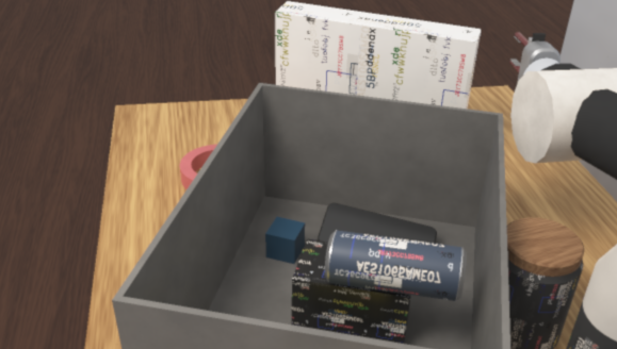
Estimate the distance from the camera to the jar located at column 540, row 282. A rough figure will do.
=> 63 centimetres.
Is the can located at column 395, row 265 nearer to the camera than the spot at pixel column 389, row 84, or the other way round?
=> The can located at column 395, row 265.
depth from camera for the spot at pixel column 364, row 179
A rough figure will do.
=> 88 centimetres.
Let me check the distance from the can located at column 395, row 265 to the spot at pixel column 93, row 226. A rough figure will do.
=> 178 centimetres.
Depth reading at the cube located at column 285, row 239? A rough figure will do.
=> 79 centimetres.
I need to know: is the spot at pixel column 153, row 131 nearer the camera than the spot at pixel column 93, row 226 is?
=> Yes.
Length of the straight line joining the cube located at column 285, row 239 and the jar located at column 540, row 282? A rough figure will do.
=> 30 centimetres.
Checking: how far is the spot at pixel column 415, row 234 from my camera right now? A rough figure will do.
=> 83 centimetres.
